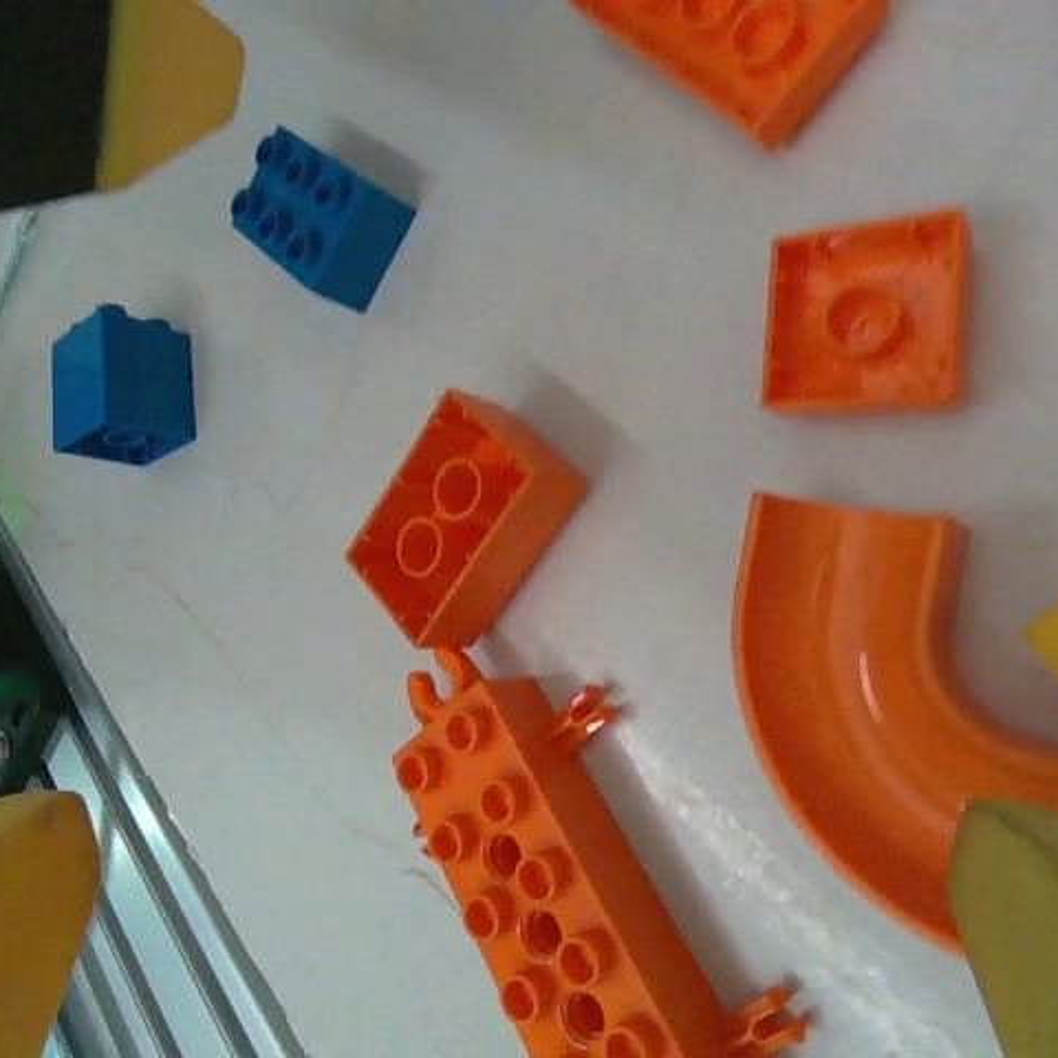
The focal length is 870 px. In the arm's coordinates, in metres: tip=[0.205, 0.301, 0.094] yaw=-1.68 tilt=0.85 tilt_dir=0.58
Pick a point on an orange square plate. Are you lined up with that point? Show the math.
Orange square plate: at (869, 314)
Spot straight below the gripper: (742, 777)
Offset right in the picture ≈ 0.022 m
Offset up in the picture ≈ 0.080 m
Picture right, in the arm's axes = (cos(yaw), sin(yaw)) = (cos(-1.68), sin(-1.68)) = (-0.109, -0.994)
Picture up, in the arm's axes = (-sin(yaw), cos(yaw)) = (0.994, -0.109)
Move = offset right × picture right + offset up × picture up = 0.022 × (-0.109, -0.994) + 0.080 × (0.994, -0.109) = (0.077, -0.031) m
Target = tip + move = (0.205, 0.301) + (0.077, -0.031) = (0.282, 0.270) m
Length of the move = √(0.077² + (-0.031)²) = 0.083 m
Lined up (within 0.02 m)? 0.083 ≥ 0.02, so no
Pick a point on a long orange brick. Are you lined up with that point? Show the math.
Long orange brick: at (563, 880)
Spot straight below the gripper: (742, 777)
Offset right in the picture ≈ -0.035 m
Offset up in the picture ≈ -0.022 m
Picture right, in the arm's axes = (cos(yaw), sin(yaw)) = (cos(-1.68), sin(-1.68)) = (-0.109, -0.994)
Picture up, in the arm's axes = (-sin(yaw), cos(yaw)) = (0.994, -0.109)
Move = offset right × picture right + offset up × picture up = -0.035 × (-0.109, -0.994) + (-0.022) × (0.994, -0.109) = (-0.018, 0.037) m
Target = tip + move = (0.205, 0.301) + (-0.018, 0.037) = (0.187, 0.338) m
Length of the move = √((-0.018)² + 0.037²) = 0.041 m
Lined up (within 0.02 m)? 0.041 ≥ 0.02, so no
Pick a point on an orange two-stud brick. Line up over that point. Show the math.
Orange two-stud brick: at (468, 512)
Spot straight below the gripper: (742, 777)
Offset right in the picture ≈ -0.057 m
Offset up in the picture ≈ 0.050 m
Picture right, in the arm's axes = (cos(yaw), sin(yaw)) = (cos(-1.68), sin(-1.68)) = (-0.109, -0.994)
Picture up, in the arm's axes = (-sin(yaw), cos(yaw)) = (0.994, -0.109)
Move = offset right × picture right + offset up × picture up = -0.057 × (-0.109, -0.994) + 0.050 × (0.994, -0.109) = (0.056, 0.051) m
Target = tip + move = (0.205, 0.301) + (0.056, 0.051) = (0.261, 0.352) m
Length of the move = √(0.056² + 0.051²) = 0.076 m
Lined up to begin with (within 0.02 m)? 0.076 ≥ 0.02, so no
